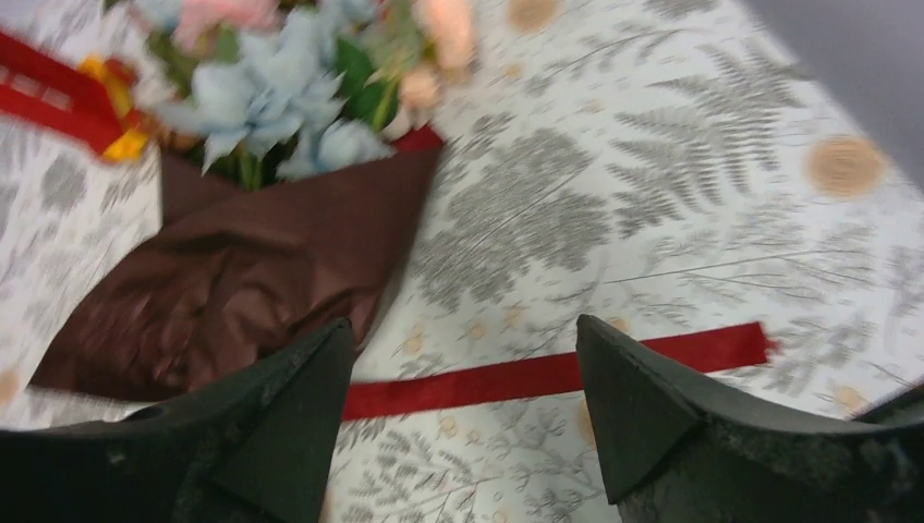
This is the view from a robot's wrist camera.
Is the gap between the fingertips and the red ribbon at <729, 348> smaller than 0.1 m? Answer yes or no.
no

